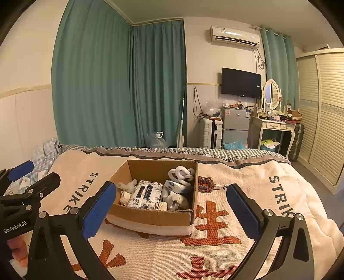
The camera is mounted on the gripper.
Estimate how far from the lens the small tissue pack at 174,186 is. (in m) 0.320 metres
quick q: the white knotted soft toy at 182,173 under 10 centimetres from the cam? Nope
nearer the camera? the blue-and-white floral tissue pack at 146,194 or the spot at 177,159 The blue-and-white floral tissue pack at 146,194
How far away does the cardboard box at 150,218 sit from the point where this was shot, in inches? 8.8 inches
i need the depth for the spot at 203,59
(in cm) 179.6 centimetres
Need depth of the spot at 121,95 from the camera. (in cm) 176.8 centimetres
